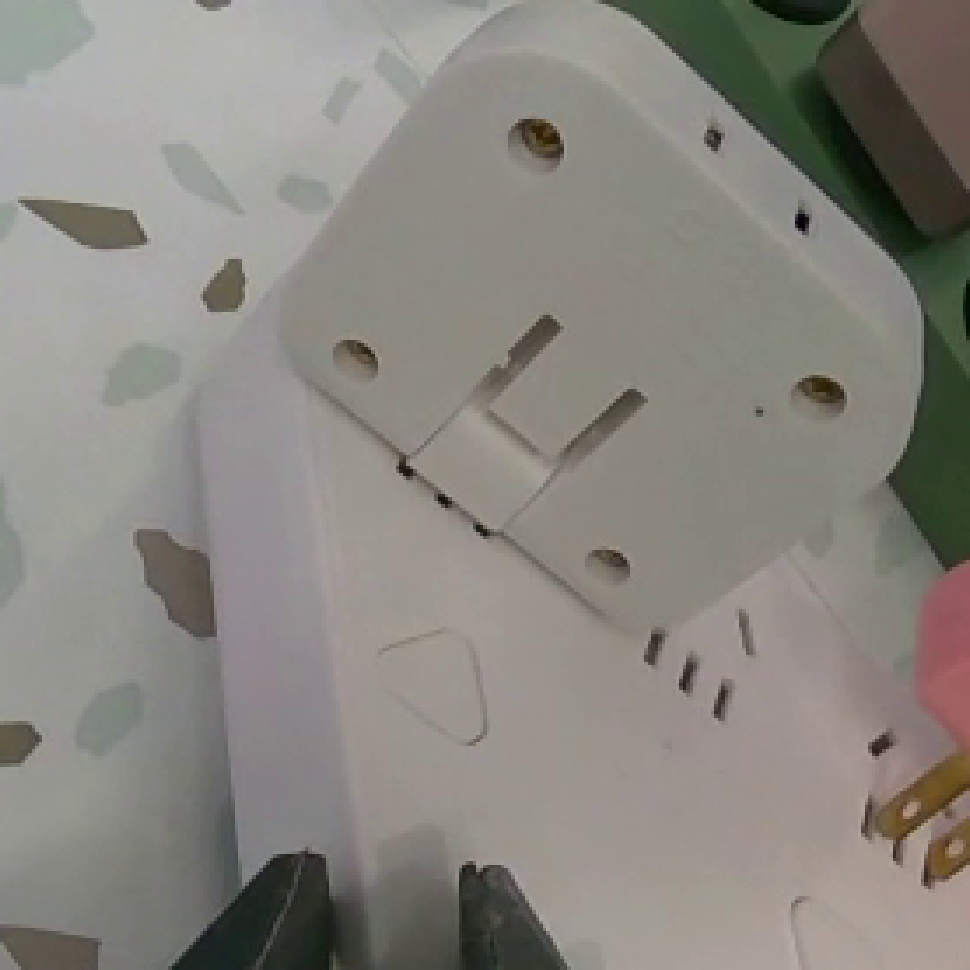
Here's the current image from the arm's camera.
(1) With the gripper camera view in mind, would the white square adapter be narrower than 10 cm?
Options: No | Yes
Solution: Yes
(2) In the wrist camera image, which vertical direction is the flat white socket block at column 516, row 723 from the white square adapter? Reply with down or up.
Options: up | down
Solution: down
